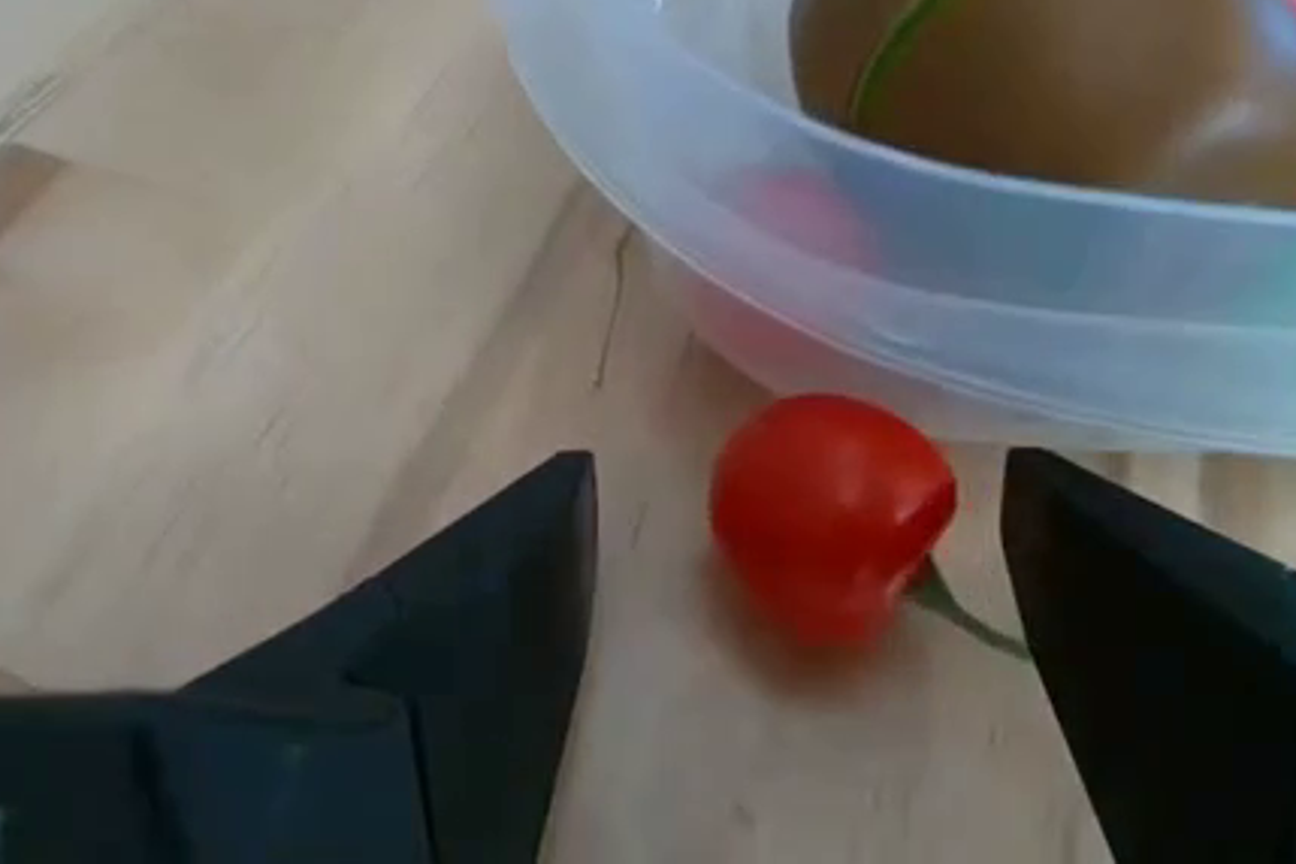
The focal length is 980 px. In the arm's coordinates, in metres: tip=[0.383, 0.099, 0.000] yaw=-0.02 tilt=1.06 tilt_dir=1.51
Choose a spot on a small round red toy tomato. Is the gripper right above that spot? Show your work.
Small round red toy tomato: pixel (835, 512)
Spot straight below the gripper: (815, 489)
Error right in the picture ≈ 0.001 m
Error up in the picture ≈ -0.007 m
Picture right, in the arm's axes = (cos(yaw), sin(yaw)) = (cos(-0.02), sin(-0.02)) = (1.000, -0.020)
Picture up, in the arm's axes = (-sin(yaw), cos(yaw)) = (0.020, 1.000)
Move = error right × picture right + error up × picture up = 0.001 × (1.000, -0.020) + (-0.007) × (0.020, 1.000) = (0.001, -0.007) m
New position = tip + move = (0.383, 0.099) + (0.001, -0.007) = (0.384, 0.092) m
Length of the move = √(0.001² + (-0.007)²) = 0.007 m
Lined up (within 0.02 m)? 0.007 < 0.02, so yes
